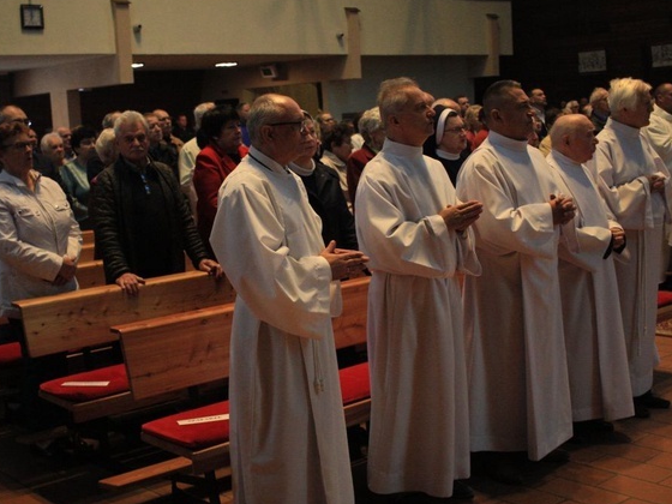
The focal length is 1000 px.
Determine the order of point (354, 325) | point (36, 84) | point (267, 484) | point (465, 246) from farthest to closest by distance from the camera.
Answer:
point (36, 84), point (354, 325), point (465, 246), point (267, 484)

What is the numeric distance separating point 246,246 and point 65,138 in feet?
22.9

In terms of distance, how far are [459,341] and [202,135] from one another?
2.17 metres

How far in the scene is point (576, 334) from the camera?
16.3ft

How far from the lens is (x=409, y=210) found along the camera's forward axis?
13.8 ft

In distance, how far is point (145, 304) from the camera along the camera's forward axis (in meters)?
5.05

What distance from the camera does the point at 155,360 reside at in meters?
4.41

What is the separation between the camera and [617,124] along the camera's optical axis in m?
5.67

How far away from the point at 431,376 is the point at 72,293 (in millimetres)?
1890

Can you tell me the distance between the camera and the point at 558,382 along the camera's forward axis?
4.64 metres

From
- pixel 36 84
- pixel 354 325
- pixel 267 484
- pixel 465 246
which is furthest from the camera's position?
pixel 36 84

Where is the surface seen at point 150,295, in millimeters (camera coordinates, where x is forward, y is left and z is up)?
(5051, 944, -223)

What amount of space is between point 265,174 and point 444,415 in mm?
1291

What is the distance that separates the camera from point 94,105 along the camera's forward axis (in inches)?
654

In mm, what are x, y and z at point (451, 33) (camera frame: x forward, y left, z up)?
(16414, -1893, 3583)

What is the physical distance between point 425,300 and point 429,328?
0.12 m

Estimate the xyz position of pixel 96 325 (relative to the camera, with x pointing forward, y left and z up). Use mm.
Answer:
(4933, 1193, -368)

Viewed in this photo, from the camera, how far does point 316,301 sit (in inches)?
140

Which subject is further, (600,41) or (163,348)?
(600,41)

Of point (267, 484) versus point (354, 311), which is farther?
point (354, 311)

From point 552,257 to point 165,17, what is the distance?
9.44 meters

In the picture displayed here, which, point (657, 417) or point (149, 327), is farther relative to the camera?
point (657, 417)

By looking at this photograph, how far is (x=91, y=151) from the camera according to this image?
827 centimetres
